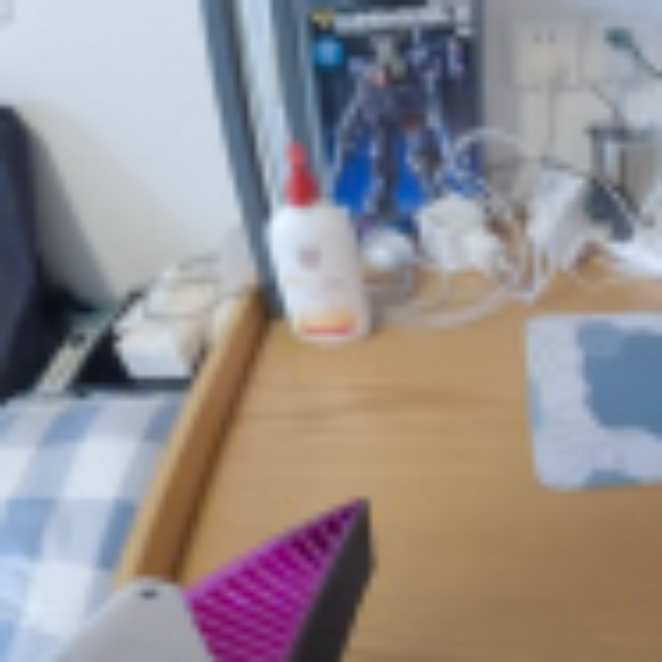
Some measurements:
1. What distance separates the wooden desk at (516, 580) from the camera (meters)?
About 0.405m.
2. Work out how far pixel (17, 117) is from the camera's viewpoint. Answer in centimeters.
About 88.4cm.
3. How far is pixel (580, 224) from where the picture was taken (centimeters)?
About 63.5cm.
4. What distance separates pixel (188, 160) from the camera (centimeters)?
About 87.6cm.
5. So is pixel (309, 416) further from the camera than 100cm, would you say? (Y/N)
N.
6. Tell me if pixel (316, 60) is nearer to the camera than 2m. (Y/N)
Y.
